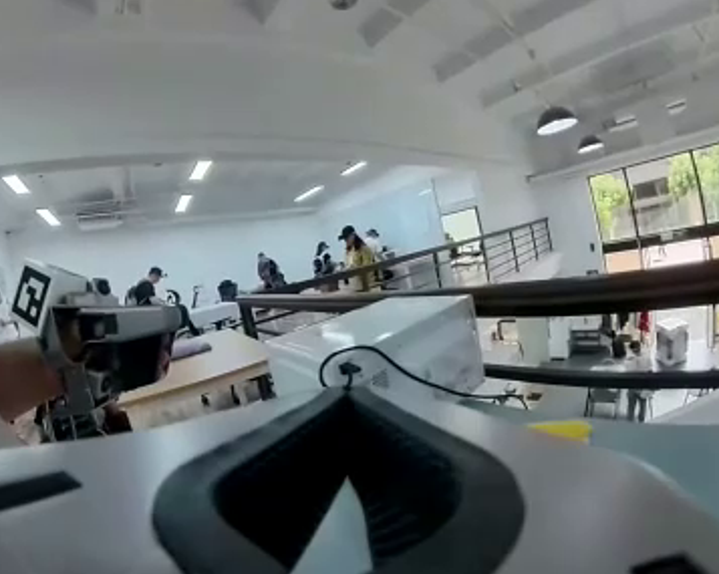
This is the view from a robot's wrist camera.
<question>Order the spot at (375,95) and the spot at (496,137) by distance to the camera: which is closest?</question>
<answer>the spot at (375,95)</answer>
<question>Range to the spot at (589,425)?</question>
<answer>0.47 meters</answer>
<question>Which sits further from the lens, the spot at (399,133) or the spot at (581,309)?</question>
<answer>the spot at (399,133)</answer>
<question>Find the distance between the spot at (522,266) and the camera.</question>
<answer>5.26 meters</answer>
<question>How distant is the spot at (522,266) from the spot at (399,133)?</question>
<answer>3.52 meters</answer>
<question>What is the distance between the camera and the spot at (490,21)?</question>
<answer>2.73 meters</answer>
